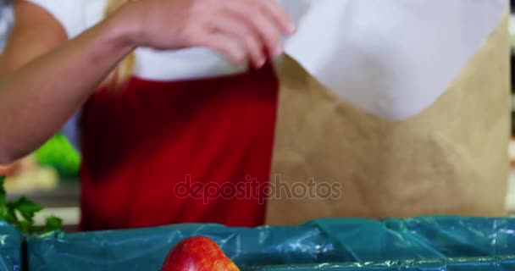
**Between point <253, 202> and the brown paper bag @ <395, 150>, how far is it?**
About 214 millimeters, straight-line.

**Between the red apron @ <179, 152> and the green herb leaf @ <25, 207>, how far is it?**
About 292 millimeters, straight-line.

**Between point <493, 181> and point <468, 109>, how far is it?**
About 110 millimeters, straight-line.

**The brown paper bag @ <395, 150>: more than 900 millimeters from the lens or not? True or false?**
true

**i need the depth for the green herb leaf @ <25, 207>**
About 984 millimeters.

**What's the camera depth reading for the red apron @ <179, 152>?**
1227 millimeters from the camera.

